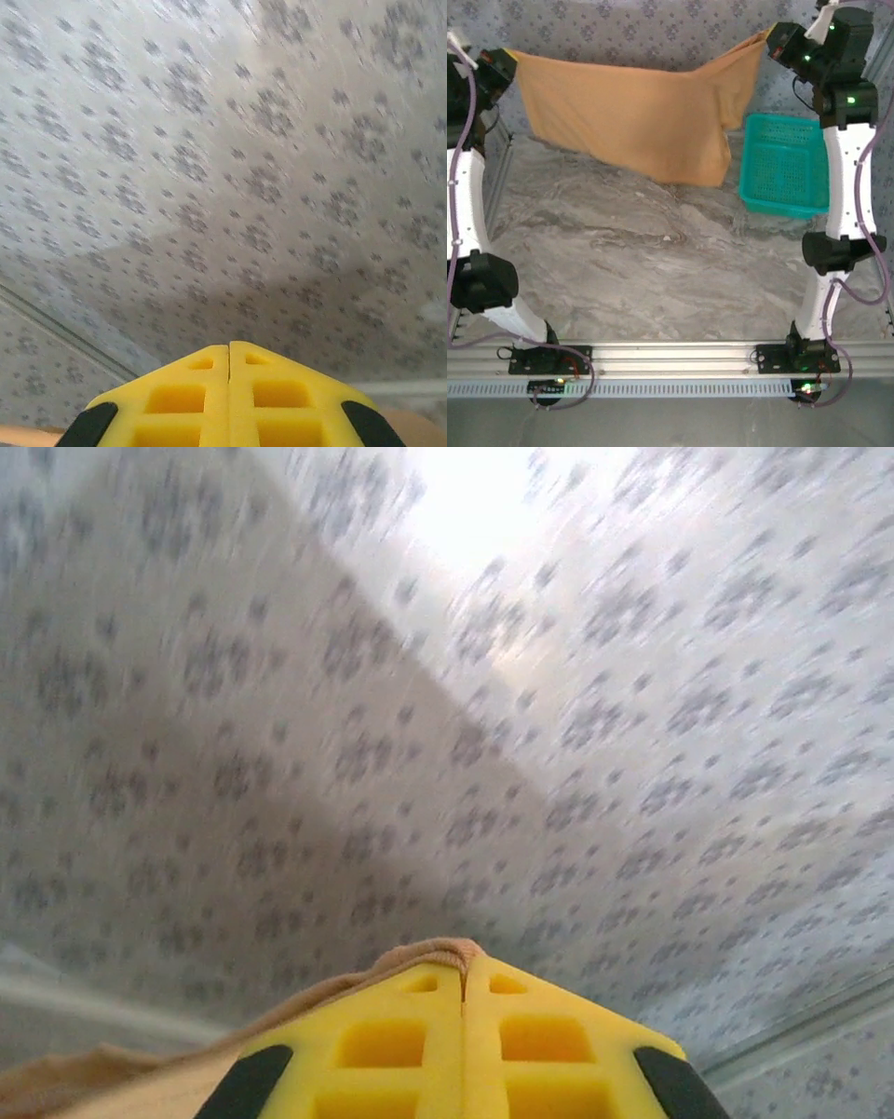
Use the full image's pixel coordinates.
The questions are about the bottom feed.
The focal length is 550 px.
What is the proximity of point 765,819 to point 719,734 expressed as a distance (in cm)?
13.7

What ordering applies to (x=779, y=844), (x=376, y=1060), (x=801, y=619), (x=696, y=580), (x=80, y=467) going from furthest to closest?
1. (x=779, y=844)
2. (x=801, y=619)
3. (x=696, y=580)
4. (x=80, y=467)
5. (x=376, y=1060)

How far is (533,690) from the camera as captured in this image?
386mm

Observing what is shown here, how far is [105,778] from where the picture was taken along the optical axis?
0.374 m

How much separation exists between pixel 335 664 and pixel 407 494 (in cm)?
11.0

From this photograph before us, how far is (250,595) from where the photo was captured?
314mm

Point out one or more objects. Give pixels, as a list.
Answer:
- tan hem (405, 958)

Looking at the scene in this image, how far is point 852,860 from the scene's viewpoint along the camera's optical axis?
0.591 meters

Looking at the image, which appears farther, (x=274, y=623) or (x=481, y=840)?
(x=481, y=840)

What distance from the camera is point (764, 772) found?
18.89 inches

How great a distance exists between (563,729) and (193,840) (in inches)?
11.68

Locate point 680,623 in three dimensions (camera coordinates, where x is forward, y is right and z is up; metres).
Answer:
(0.372, 0.155, 0.109)

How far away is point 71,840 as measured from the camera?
1.323 ft

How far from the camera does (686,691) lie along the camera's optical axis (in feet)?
1.341

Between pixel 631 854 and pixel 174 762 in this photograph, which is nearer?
pixel 174 762

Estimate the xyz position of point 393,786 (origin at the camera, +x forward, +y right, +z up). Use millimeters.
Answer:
(421, -46, -2)

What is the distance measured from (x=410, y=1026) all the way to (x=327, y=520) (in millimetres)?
291

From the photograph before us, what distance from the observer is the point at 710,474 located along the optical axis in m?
0.312
